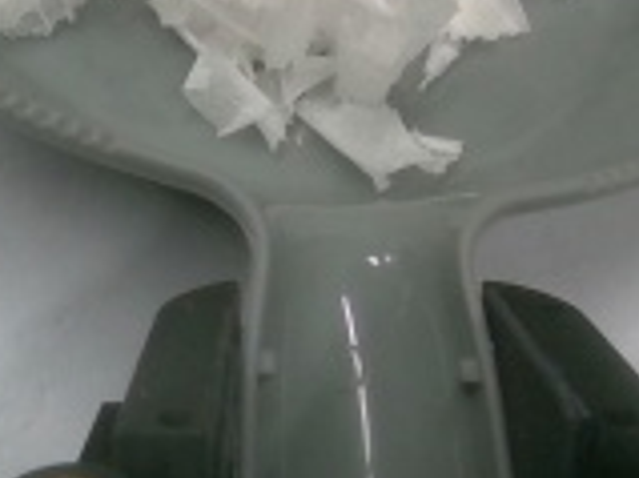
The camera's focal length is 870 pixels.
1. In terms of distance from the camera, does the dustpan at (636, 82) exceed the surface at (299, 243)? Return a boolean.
true
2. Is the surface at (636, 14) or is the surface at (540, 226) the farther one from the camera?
the surface at (636, 14)
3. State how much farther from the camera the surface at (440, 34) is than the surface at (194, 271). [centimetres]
4.2 centimetres
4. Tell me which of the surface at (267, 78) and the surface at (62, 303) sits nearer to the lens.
the surface at (62, 303)
